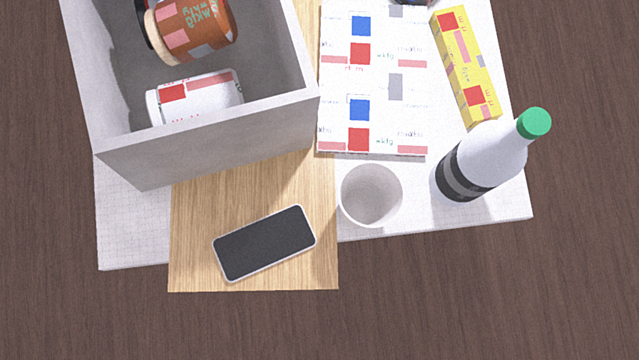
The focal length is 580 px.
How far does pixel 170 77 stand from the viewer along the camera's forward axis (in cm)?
88.8

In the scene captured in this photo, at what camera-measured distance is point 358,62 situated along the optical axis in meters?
0.897

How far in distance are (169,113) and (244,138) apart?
0.406ft

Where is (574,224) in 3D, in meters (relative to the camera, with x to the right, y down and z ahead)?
(0.750, 0.131, 1.714)

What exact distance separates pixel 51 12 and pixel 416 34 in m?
1.309

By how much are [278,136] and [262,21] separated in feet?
0.781

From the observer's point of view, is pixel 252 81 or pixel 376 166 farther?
pixel 252 81

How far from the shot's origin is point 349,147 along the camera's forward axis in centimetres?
86.7

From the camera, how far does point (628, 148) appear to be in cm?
177.4

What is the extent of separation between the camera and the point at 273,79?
89.7 centimetres

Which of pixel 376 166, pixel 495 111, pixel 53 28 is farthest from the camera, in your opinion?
pixel 53 28

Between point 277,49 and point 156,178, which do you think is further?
point 277,49

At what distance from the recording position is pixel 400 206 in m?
0.764

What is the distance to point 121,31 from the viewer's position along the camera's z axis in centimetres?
89.9

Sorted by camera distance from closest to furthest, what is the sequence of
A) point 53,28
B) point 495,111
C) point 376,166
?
point 376,166
point 495,111
point 53,28

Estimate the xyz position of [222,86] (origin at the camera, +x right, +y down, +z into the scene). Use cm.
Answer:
(-13.3, -12.8, 79.9)

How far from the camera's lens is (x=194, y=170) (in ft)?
2.684

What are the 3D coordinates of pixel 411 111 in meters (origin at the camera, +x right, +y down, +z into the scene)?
(0.140, -0.105, 0.885)

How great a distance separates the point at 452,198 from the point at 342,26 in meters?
0.316

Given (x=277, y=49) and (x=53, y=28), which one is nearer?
(x=277, y=49)

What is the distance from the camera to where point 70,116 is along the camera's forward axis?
5.558 ft

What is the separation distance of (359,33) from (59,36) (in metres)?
1.203

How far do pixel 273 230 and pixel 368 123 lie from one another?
213mm
